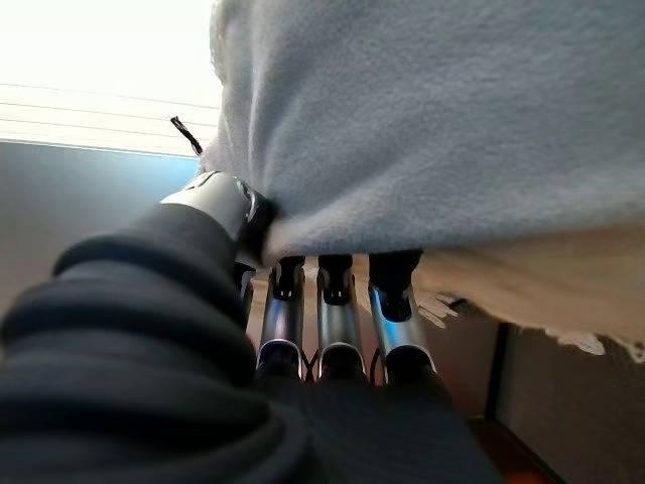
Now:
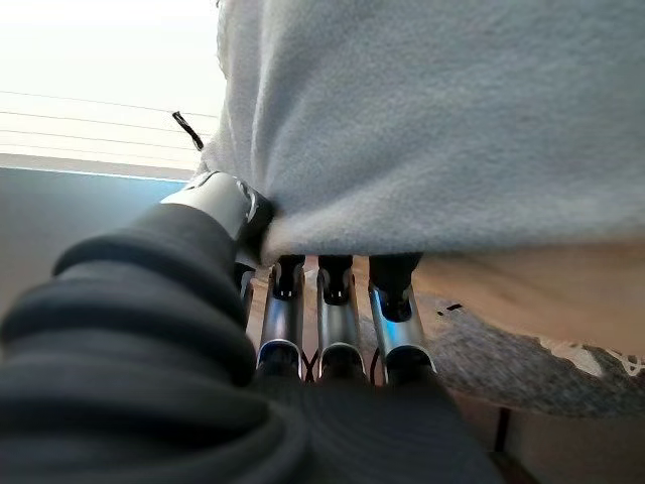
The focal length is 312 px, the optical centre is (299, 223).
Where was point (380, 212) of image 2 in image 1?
moved
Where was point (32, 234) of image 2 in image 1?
[55, 207]
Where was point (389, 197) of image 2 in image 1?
moved
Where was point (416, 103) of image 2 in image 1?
moved
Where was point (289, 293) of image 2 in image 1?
moved
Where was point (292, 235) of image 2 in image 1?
moved
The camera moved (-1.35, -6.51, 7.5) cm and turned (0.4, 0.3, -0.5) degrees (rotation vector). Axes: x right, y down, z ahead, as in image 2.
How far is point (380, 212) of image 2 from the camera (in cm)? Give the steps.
Match in image 1: it moved, so can't triangulate
Depth ≈ 9.1 cm
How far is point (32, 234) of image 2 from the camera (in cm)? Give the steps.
Match in image 1: (55, 207)
Lens distortion: too large to triangulate
Depth ≈ 73.3 cm
